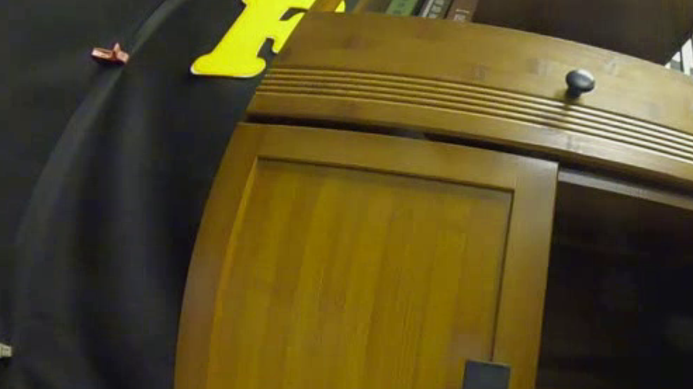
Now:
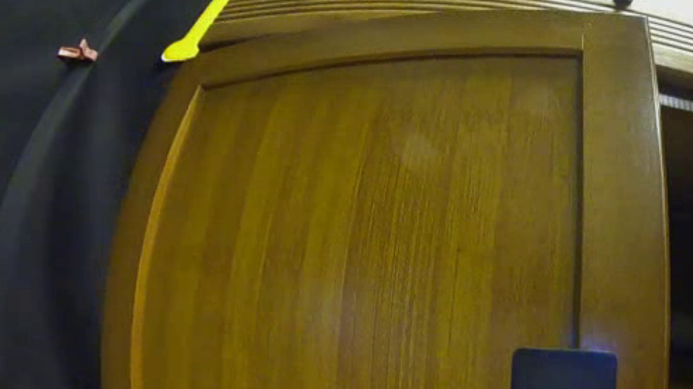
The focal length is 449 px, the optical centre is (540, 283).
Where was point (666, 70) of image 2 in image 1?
[592, 160]
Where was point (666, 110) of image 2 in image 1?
[594, 188]
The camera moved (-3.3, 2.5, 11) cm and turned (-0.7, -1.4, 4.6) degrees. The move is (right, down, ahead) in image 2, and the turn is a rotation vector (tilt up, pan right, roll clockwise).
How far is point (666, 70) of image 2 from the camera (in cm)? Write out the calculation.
In image 1: (592, 160)
Lens distortion: too large to triangulate
Depth ≈ 23.8 cm
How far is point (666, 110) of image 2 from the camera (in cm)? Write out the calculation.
In image 1: (594, 188)
Lens distortion: too large to triangulate
Depth ≈ 25.9 cm
